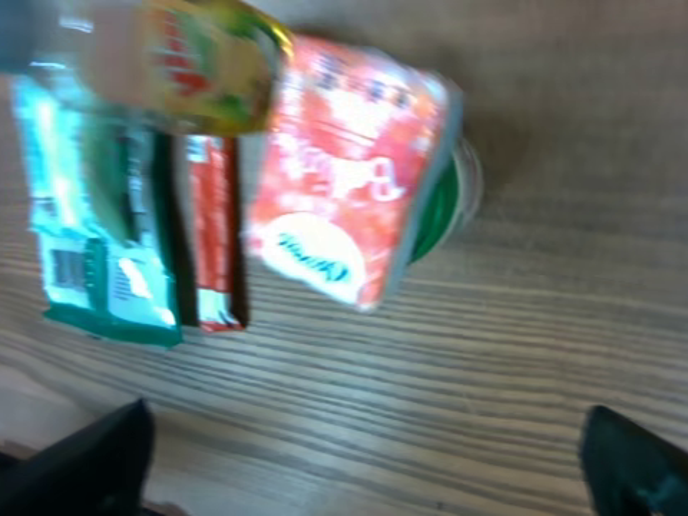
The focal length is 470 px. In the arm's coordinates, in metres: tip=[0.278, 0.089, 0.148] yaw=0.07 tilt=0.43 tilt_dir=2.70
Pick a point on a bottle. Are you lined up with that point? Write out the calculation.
Bottle: pixel (175, 58)
Where the gripper would land: (484, 261)
Offset right in the image: about -0.104 m
Offset up in the image: about 0.088 m
Image right, in the arm's axes = (cos(yaw), sin(yaw)) = (cos(0.07), sin(0.07)) = (0.998, 0.070)
Image up, in the arm's axes = (-sin(yaw), cos(yaw)) = (-0.070, 0.998)
Move = offset right * image right + offset up * image up = -0.104 * (0.998, 0.070) + 0.088 * (-0.070, 0.998) = (-0.110, 0.081) m
Target = tip + move = (0.278, 0.089) + (-0.110, 0.081) = (0.168, 0.170) m
Distance to move = sqrt((-0.110)^2 + 0.081^2) = 0.137 m
Lined up (within 0.02 m)? 0.137 >= 0.02, so no
